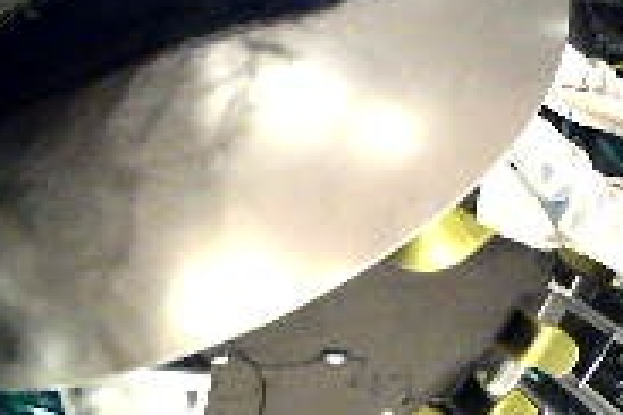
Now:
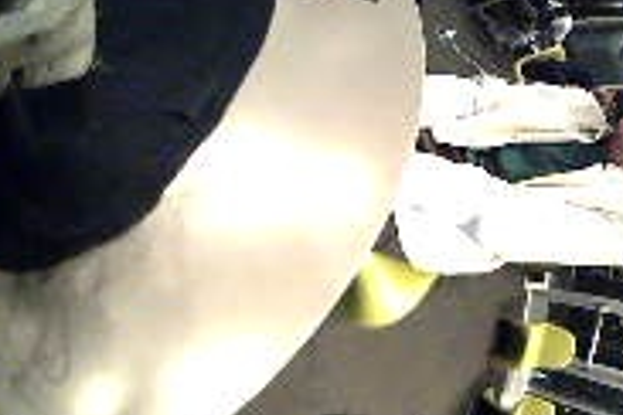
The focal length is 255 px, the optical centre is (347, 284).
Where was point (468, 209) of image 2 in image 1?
[558, 183]
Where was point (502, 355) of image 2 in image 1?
[506, 343]
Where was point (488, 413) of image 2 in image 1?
[474, 393]
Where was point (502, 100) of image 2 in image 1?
[609, 88]
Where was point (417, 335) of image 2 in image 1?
[441, 294]
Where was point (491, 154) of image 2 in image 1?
[586, 134]
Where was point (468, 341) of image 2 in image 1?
[481, 319]
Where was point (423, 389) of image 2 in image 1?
[426, 350]
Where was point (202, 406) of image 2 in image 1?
[271, 286]
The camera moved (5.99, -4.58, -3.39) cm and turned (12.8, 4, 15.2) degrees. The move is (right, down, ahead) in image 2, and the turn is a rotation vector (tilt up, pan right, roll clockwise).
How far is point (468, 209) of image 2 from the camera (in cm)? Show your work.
Same point in image 1: (558, 183)
Lens distortion: too large to triangulate
Depth ≈ 40.2 cm
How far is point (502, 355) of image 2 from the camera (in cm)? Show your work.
Same point in image 1: (506, 343)
Lens distortion: too large to triangulate
Depth ≈ 229.4 cm
